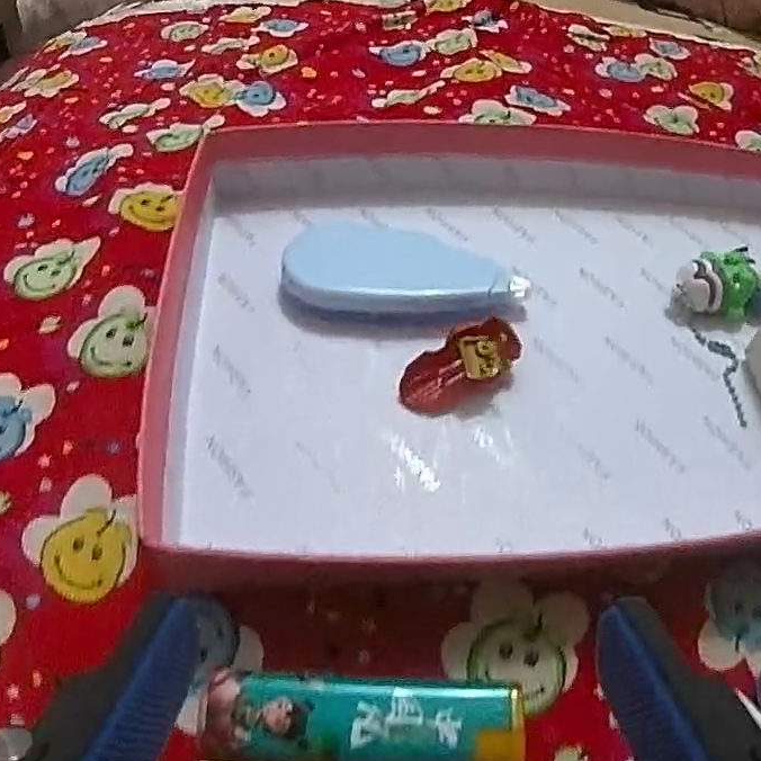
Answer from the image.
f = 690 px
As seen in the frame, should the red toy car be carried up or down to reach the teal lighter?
down
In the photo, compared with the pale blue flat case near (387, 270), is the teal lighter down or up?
down
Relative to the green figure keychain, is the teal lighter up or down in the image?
down
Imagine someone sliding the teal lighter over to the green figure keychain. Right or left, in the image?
right
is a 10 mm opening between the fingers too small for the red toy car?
yes
